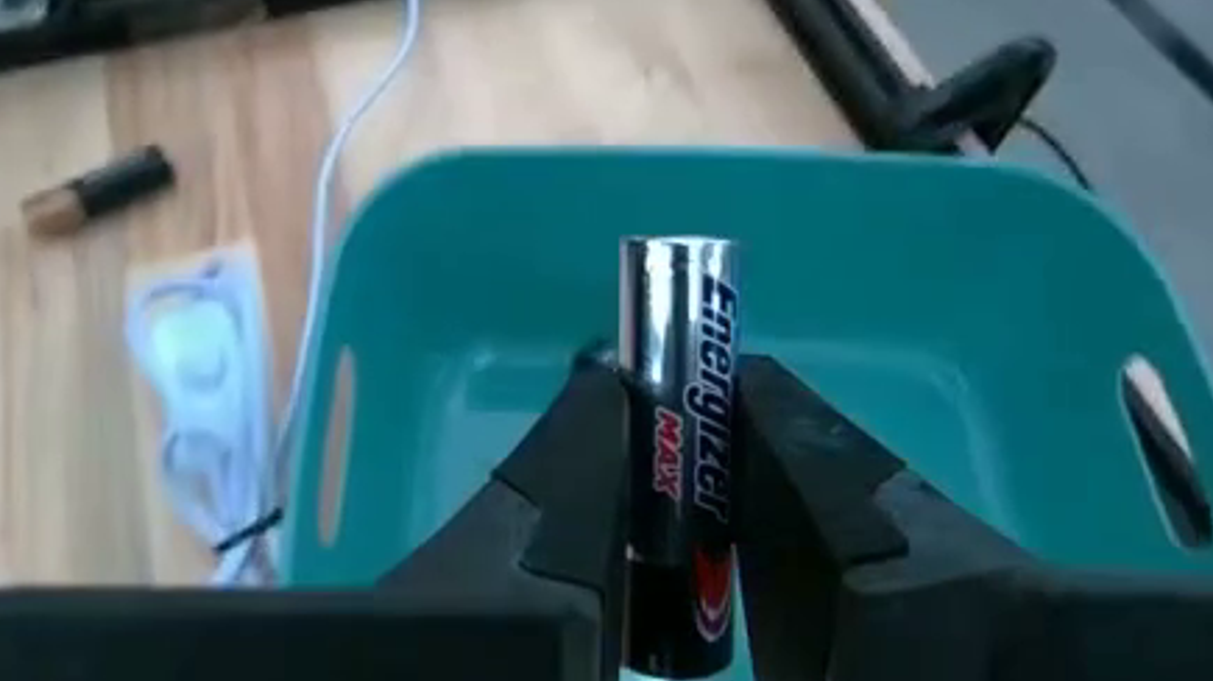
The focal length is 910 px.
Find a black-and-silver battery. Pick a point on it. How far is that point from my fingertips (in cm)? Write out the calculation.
Where the fingertips would meet: at (652, 402), depth ≈ 10.9 cm
Black-and-silver battery: at (679, 414), depth ≈ 9.5 cm
Forward = object depth − fingertip depth = 9.5 − 10.9 = -1.4 cm
Right of the fingertips ≈ 0.1 cm
Down from the fingertips ≈ -0.1 cm
Straight-line distance = √(forward² + right² + down²) = √((-1.4)² + 0.1² + (-0.1)²) = 1.4 cm
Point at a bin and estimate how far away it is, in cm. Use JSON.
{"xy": [916, 302], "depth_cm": 27.6}
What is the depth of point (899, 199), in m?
0.246
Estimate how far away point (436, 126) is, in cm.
34.1
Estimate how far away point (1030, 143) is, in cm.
151.8
